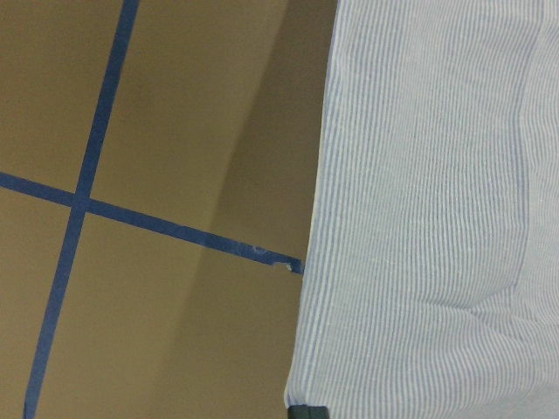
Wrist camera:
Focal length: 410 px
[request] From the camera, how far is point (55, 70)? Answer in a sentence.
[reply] The camera is separated from point (55, 70) by 0.260 m.
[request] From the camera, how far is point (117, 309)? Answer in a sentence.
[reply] The camera is separated from point (117, 309) by 0.282 m.
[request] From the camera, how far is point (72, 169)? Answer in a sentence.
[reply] The camera is separated from point (72, 169) by 0.267 m.
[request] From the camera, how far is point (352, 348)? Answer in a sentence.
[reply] The camera is separated from point (352, 348) by 0.202 m.
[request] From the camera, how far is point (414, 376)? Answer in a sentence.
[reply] The camera is separated from point (414, 376) by 0.213 m.
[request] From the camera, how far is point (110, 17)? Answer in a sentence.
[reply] The camera is separated from point (110, 17) by 0.259 m.
